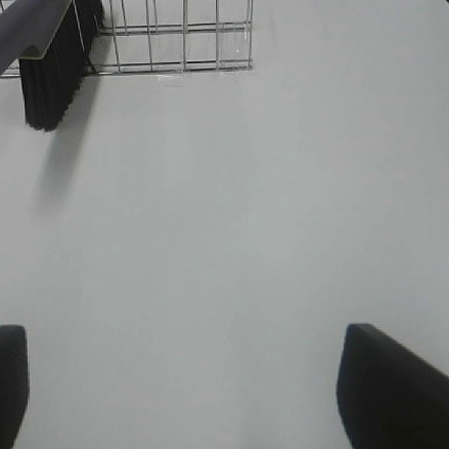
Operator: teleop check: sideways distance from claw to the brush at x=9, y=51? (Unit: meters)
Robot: Left by 0.129 meters
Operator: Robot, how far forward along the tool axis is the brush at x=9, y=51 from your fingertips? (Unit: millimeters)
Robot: Around 328 millimeters
